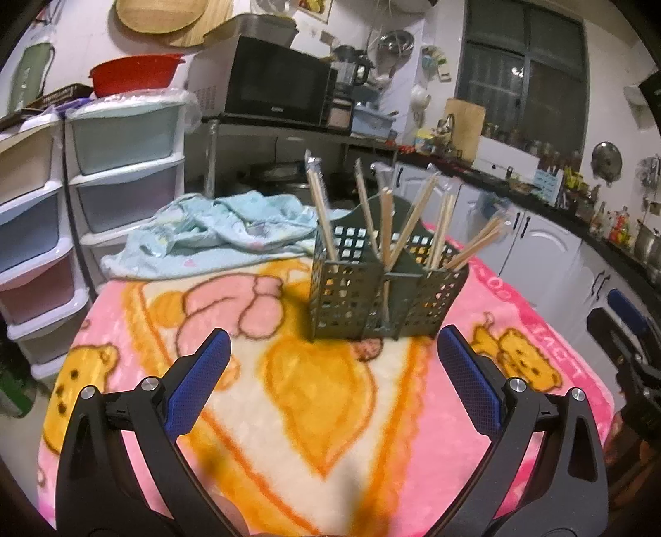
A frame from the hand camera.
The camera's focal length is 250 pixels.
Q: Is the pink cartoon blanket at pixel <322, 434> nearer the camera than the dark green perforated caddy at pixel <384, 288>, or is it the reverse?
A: The pink cartoon blanket is in front.
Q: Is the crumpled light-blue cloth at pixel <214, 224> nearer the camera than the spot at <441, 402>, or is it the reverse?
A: The spot at <441, 402> is in front.
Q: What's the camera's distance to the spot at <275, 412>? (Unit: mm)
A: Depth: 198 mm.
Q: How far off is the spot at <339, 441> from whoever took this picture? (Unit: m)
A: The camera is 0.182 m from the spot at <339, 441>.
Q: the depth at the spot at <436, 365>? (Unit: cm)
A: It's 27.4 cm away.
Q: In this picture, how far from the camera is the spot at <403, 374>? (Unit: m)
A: It's about 0.258 m away.
